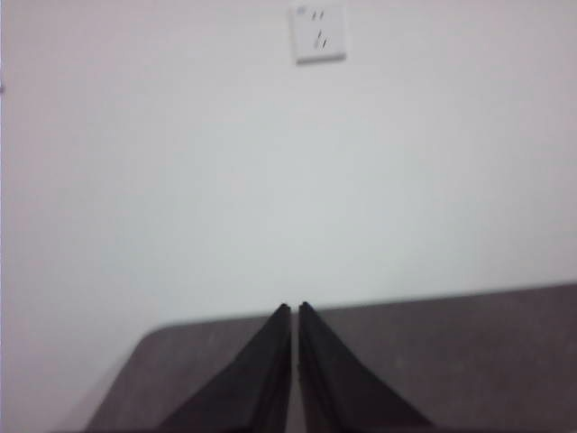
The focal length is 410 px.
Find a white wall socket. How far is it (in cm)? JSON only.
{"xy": [319, 32], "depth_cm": 68.1}
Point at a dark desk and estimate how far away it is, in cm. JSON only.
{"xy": [470, 347], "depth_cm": 63.6}
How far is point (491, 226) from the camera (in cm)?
76.3
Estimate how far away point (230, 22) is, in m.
0.672
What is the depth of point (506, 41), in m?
0.699
